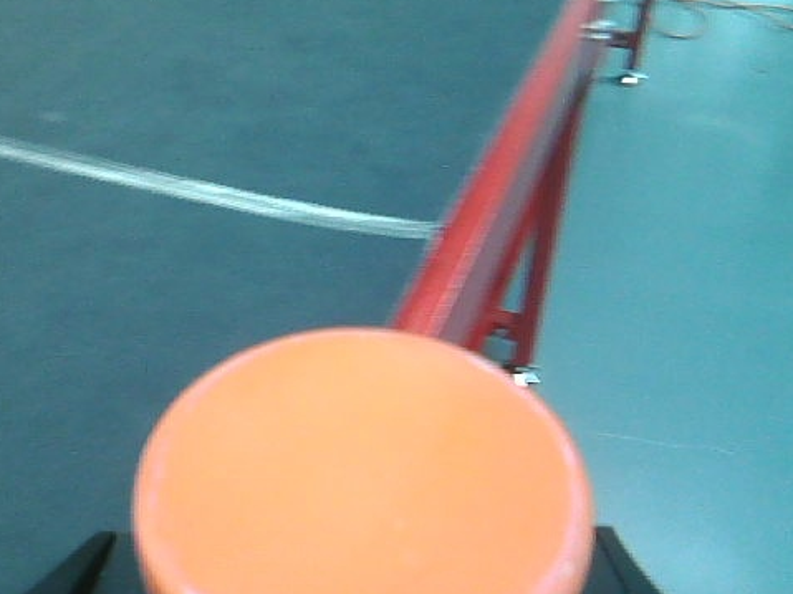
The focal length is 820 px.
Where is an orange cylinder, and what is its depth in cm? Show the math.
Location: (365, 487)
Opposite edges: (138, 555), (590, 555)
Apparent size = 590 − 138 = 452 px
True size ≈ 4.7 cm
Distance from the camera = focal length × true size ÷ apparent size = 820 × 4.7 ÷ 452 = 8.5 cm
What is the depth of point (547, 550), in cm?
8.4
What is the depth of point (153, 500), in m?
0.09
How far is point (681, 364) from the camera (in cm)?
163.4
